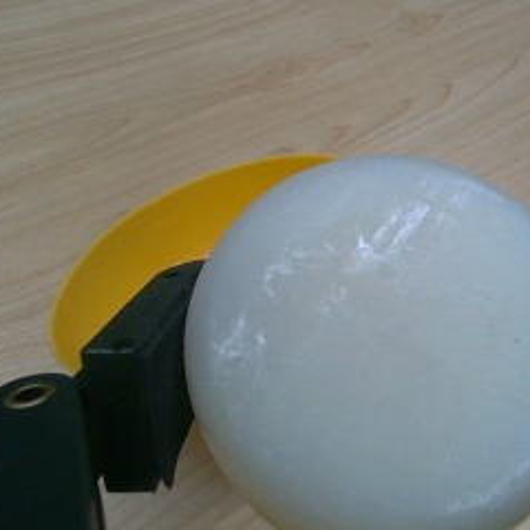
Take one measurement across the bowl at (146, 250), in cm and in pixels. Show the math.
True size ≈ 9.1 cm
Edge pixels: (49, 336), (261, 159)
Apparent size = √((261 − 49)² + (336 − 159)²) = 276 px
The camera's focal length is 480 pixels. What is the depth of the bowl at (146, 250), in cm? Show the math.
Depth = focal length × true size ÷ apparent size = 480 × 9.1 ÷ 276 = 15.8 cm
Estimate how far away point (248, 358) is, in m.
0.06
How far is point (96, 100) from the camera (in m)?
0.27
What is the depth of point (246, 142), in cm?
26.3
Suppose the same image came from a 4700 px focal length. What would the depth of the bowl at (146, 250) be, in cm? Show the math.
Depth = focal length × true size ÷ apparent size = 4700 × 9.1 ÷ 276 = 155.0 cm
